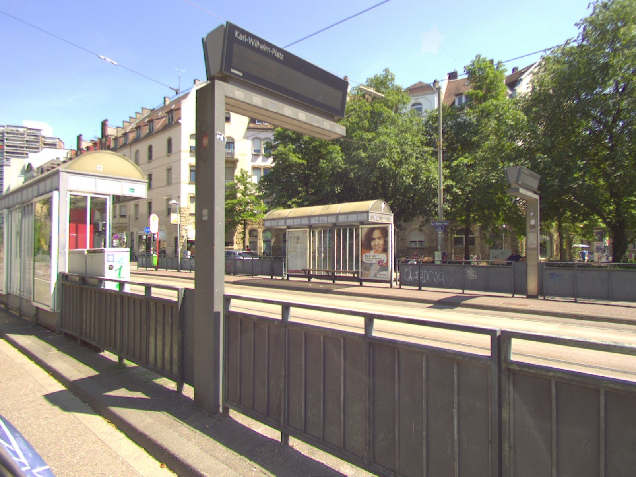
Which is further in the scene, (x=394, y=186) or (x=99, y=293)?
(x=394, y=186)

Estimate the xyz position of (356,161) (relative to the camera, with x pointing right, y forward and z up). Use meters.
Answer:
(2.59, 26.62, 5.00)

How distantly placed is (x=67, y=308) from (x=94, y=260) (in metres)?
1.15

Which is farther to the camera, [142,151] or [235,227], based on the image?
[142,151]

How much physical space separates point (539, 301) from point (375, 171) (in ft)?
52.7

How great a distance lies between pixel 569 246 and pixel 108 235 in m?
45.6

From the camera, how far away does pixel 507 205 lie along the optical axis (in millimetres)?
25413

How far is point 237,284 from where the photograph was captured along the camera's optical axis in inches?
635

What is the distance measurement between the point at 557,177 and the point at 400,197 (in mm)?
8719

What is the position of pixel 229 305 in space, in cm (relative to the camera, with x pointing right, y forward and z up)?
(-234, 1052, -173)

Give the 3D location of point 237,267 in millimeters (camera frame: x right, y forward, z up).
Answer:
(-3913, 19322, -1353)

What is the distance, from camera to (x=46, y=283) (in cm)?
649

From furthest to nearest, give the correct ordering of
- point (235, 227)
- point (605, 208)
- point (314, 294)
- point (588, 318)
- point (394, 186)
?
point (235, 227) → point (394, 186) → point (605, 208) → point (314, 294) → point (588, 318)

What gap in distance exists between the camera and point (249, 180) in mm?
45803

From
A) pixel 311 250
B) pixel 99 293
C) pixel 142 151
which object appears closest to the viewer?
pixel 99 293

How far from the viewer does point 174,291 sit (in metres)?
14.1

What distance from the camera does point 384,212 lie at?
43.5 feet

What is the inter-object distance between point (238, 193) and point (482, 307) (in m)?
34.1

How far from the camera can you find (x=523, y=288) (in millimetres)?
10594

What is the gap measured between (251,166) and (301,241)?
31.6 metres

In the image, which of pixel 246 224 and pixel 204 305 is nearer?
pixel 204 305

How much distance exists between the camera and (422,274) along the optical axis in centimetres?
1259

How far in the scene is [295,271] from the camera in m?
16.4
